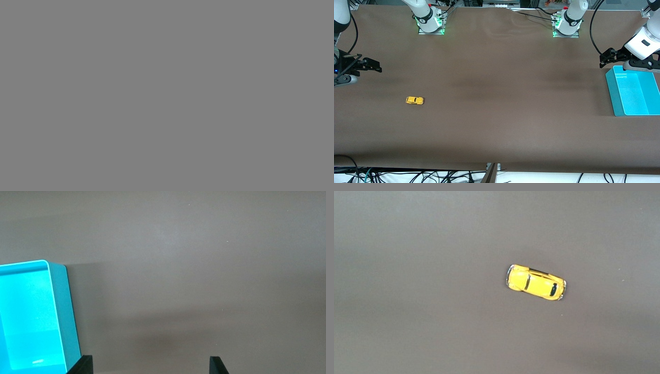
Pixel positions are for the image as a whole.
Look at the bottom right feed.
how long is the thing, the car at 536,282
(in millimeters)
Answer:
114 mm or so.
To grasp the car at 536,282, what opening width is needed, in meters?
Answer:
Just about 0.044 m.
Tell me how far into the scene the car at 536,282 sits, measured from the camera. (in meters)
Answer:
Approximately 0.495 m.
